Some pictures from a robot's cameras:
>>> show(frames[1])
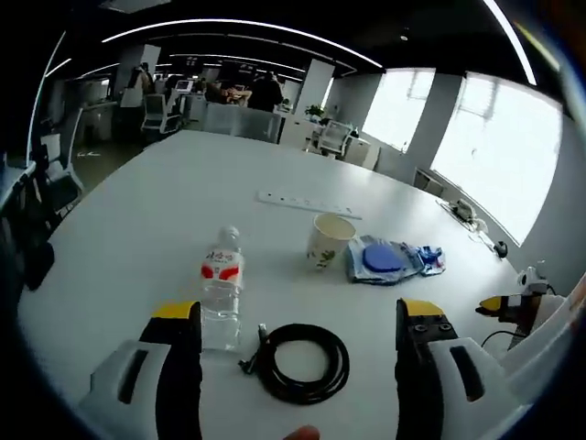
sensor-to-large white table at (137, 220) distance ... 26.8 cm
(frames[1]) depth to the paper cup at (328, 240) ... 27.2 cm
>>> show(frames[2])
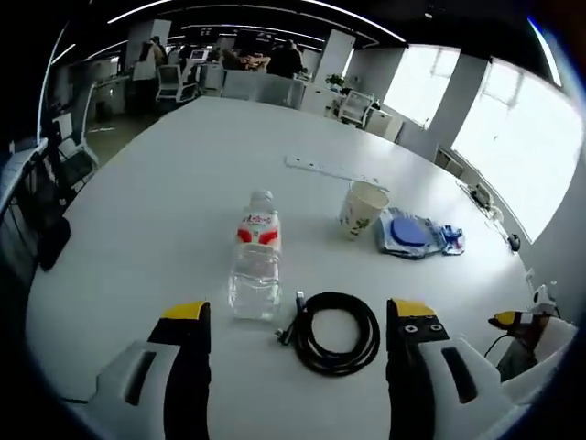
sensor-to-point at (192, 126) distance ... 47.3 cm
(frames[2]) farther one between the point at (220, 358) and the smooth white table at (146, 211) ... The smooth white table at (146, 211)
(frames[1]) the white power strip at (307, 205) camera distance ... 49.2 cm
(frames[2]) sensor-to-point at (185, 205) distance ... 26.7 cm
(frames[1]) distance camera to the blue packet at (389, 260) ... 37.7 cm
